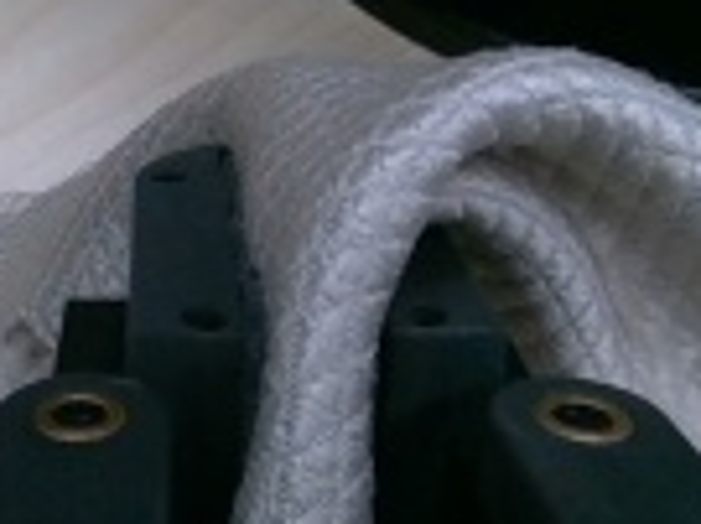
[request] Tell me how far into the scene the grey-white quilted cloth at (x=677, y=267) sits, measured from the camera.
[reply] 104 mm
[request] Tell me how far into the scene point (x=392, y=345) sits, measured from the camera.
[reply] 85 mm
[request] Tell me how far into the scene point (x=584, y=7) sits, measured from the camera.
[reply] 266 mm
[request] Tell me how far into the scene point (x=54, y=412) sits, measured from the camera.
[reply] 75 mm
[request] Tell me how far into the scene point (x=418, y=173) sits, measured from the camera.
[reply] 90 mm
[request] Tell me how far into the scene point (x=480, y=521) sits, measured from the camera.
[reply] 79 mm
